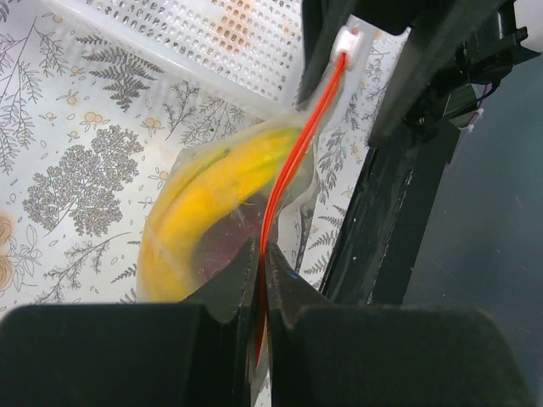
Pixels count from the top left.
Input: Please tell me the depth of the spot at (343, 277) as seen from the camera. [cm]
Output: approx. 43.9 centimeters
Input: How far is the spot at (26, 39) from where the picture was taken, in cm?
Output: approx. 33.4 centimeters
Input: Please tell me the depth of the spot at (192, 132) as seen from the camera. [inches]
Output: approx. 15.1 inches
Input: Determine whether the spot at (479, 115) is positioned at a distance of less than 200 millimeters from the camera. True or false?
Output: false
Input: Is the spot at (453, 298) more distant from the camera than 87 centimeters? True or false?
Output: false
